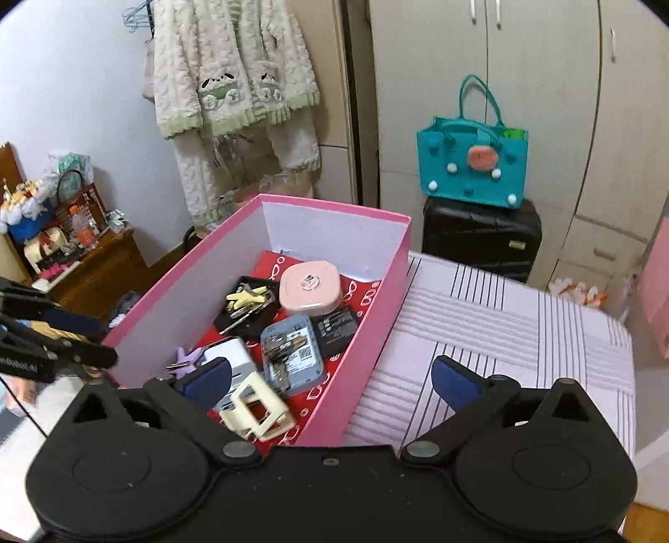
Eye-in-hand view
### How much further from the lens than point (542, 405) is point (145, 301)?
Point (145, 301) sits 207 mm further back.

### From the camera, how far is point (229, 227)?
The depth is 367 mm.

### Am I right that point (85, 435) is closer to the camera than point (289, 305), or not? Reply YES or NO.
YES

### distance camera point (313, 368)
The camera is 283 mm from point (313, 368).

